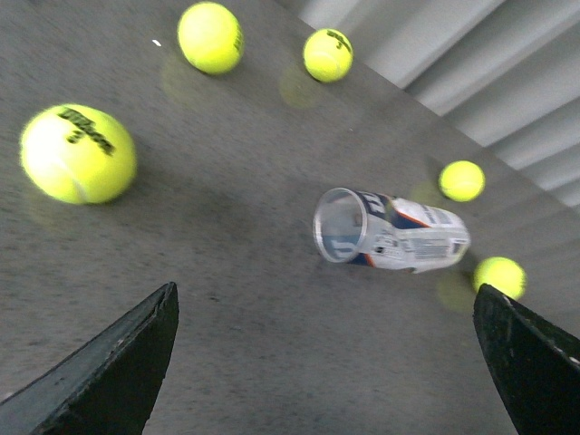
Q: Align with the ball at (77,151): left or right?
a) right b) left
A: b
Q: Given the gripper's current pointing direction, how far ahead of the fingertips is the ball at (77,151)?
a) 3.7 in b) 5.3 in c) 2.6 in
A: b
